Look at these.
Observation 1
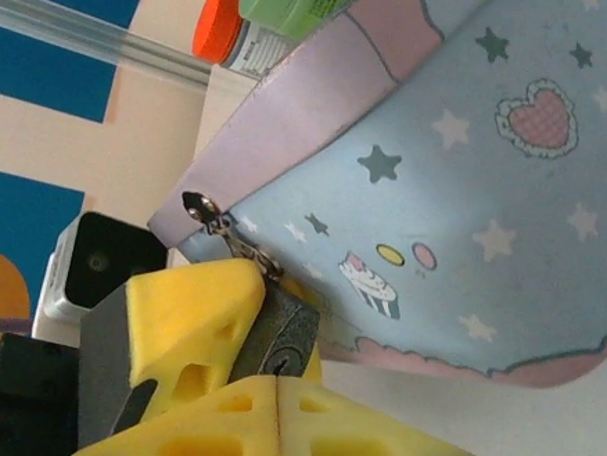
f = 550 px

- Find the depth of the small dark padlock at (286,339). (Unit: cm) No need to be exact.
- I'd say 13 cm.
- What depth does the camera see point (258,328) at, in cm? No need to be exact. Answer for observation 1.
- I'd say 14 cm.
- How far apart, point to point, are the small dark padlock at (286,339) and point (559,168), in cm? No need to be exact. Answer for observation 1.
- Estimated: 7 cm.
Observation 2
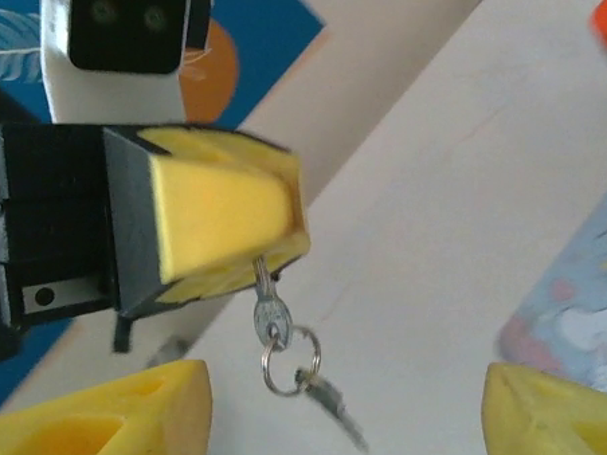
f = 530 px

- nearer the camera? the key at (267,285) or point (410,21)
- That's the key at (267,285).
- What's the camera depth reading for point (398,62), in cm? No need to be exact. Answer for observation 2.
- Roughly 79 cm from the viewpoint.
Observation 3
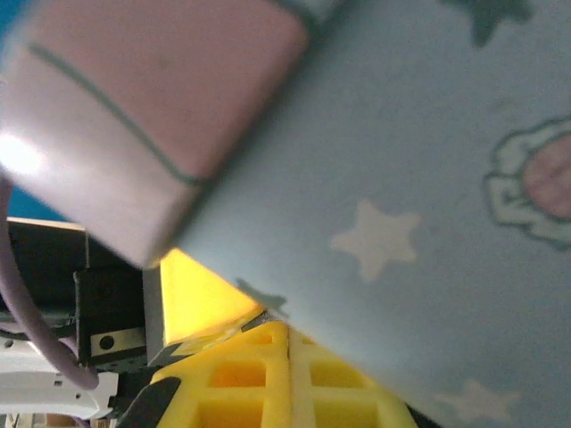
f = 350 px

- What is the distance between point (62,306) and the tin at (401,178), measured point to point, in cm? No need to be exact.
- That's roughly 22 cm.
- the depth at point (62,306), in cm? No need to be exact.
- Roughly 20 cm.
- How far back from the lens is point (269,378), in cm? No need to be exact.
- About 6 cm from the camera.
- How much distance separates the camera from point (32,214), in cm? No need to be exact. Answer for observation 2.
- Point (32,214) sits about 17 cm away.
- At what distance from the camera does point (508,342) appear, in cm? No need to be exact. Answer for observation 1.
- It's about 11 cm away.
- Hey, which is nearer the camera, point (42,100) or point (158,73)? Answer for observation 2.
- Point (158,73) sits closer.
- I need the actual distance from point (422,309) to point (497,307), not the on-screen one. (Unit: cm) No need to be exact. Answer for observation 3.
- They're about 1 cm apart.
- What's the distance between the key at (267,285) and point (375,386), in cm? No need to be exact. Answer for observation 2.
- approx 33 cm
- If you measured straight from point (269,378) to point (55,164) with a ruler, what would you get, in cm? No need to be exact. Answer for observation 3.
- roughly 5 cm
